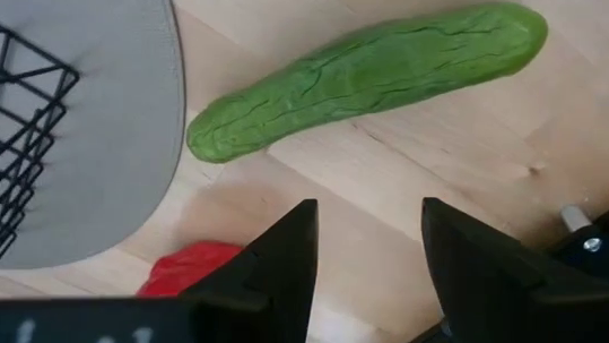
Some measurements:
Operator: If this photo were mirrored by mistake, on which side of the cucumber would the red pepper at (x=193, y=269) appear, right or left?
Robot: Right
Operator: If the robot shifts sideways to the camera's right, does it go away from or toward the red pepper at (x=193, y=269)?
Robot: Away from
Operator: If the camera were focused on the red pepper at (x=193, y=269), would switching to the cucumber mean focusing nearer?
Robot: Yes
